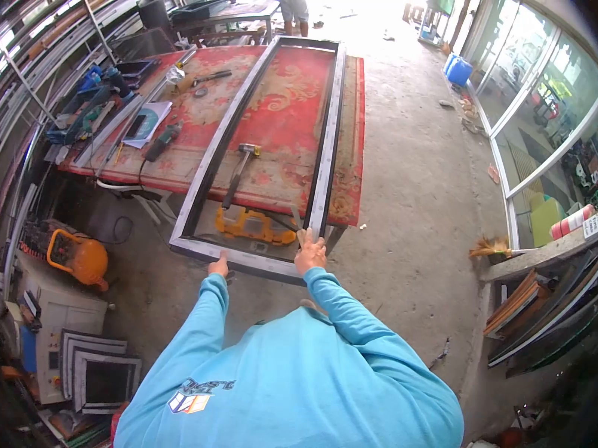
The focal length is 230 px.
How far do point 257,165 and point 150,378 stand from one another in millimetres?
779

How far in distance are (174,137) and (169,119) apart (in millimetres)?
108

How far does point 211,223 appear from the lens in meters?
1.33

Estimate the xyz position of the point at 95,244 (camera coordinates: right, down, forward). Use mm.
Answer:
(-1387, 163, 1103)

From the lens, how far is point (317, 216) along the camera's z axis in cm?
73.7

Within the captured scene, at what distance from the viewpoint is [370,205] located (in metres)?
1.59

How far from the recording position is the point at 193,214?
74.6cm

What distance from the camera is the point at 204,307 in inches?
18.31

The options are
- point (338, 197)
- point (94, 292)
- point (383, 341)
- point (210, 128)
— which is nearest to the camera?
point (383, 341)

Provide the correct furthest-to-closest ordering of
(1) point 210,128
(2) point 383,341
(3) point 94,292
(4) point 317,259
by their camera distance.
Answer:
(3) point 94,292
(1) point 210,128
(4) point 317,259
(2) point 383,341

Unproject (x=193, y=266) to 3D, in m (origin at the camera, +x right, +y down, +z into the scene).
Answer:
(-0.731, 0.305, 1.464)

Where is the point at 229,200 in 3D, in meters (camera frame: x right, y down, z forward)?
(-0.246, -0.082, 0.783)

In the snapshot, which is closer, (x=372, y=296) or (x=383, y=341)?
(x=383, y=341)

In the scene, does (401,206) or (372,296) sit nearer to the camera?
(372,296)

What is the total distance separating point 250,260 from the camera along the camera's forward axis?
2.233ft

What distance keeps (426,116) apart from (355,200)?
1977 mm

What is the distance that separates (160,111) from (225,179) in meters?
0.63

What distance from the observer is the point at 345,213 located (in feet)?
2.61

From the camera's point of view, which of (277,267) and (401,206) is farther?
(401,206)

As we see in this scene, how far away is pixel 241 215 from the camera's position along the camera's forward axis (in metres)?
1.29

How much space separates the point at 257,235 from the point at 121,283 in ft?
3.69

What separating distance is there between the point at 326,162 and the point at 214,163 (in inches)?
16.81

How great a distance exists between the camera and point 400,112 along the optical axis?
6.542 feet
